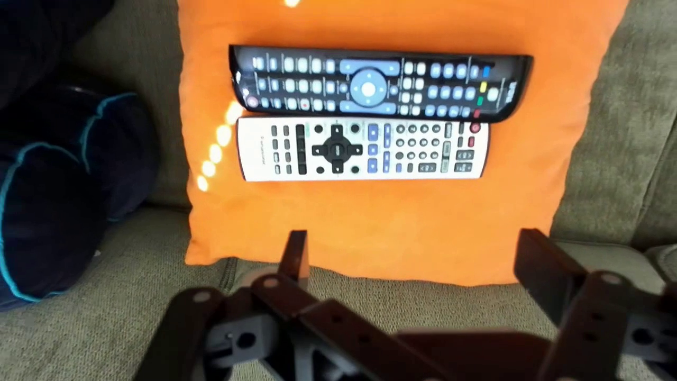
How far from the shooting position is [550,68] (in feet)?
0.94

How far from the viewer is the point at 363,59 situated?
27.2 cm

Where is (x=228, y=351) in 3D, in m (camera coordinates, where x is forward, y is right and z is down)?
(0.110, -0.032, 0.045)

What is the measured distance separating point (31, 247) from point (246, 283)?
0.720 feet

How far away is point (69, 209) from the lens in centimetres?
35.7

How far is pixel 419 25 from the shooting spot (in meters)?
0.27

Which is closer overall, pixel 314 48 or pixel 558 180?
pixel 314 48

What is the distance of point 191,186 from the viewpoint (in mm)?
367

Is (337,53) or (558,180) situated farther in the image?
(558,180)

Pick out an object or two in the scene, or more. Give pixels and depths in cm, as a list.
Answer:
- silver remote [365, 147]: 30.9 cm
- black remote [370, 87]: 27.9 cm
- orange pillow [385, 222]: 34.7 cm

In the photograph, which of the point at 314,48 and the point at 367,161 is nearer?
the point at 314,48

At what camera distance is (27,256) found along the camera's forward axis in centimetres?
32.9

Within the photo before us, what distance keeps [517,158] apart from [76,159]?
416mm

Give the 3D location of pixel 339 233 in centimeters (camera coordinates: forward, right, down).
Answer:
(35.4, -0.2, 3.6)

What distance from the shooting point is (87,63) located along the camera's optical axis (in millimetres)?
477

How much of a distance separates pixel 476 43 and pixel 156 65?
1.267 feet

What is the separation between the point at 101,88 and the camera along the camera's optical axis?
0.45m

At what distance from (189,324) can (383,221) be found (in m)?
0.26
